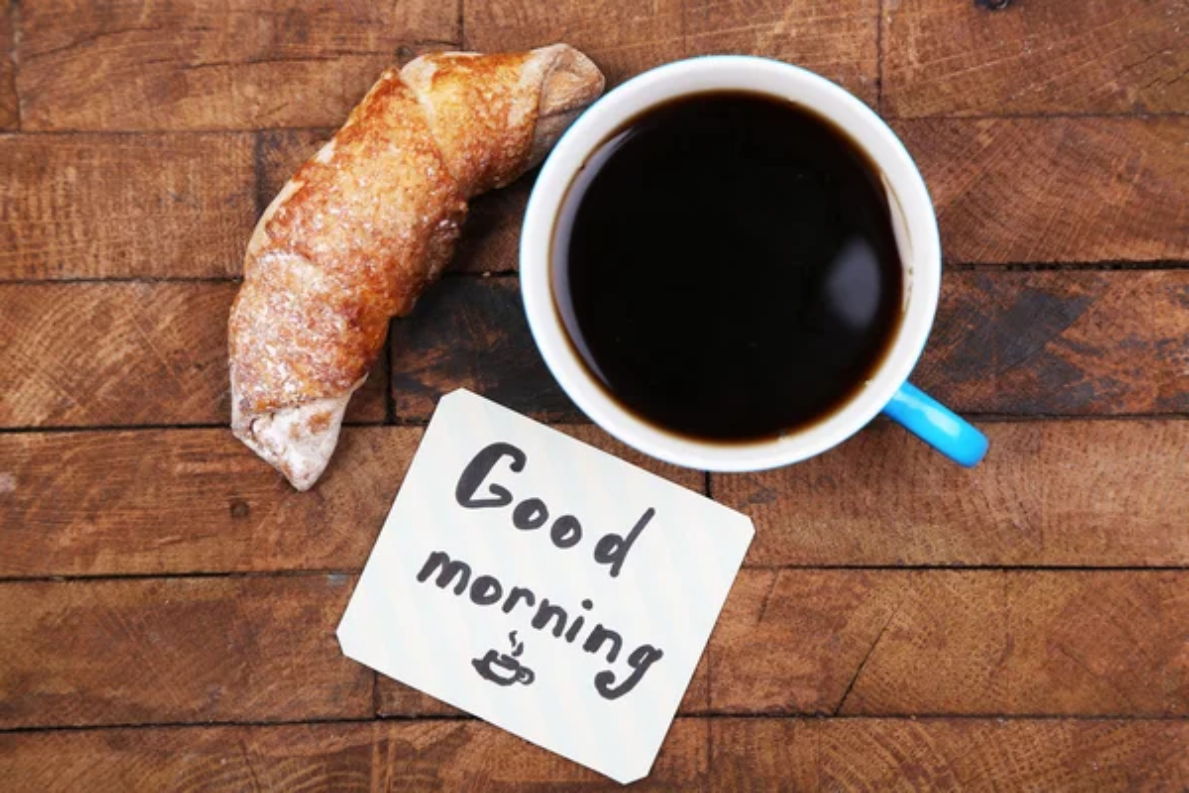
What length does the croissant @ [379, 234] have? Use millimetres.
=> 118 millimetres end to end.
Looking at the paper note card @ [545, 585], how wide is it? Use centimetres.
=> Approximately 9 centimetres.
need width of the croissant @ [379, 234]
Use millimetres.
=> Roughly 40 millimetres.
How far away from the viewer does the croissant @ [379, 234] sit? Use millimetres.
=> It's roughly 343 millimetres from the lens.
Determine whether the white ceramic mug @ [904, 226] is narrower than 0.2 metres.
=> yes
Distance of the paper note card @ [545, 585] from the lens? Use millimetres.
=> 379 millimetres or so.
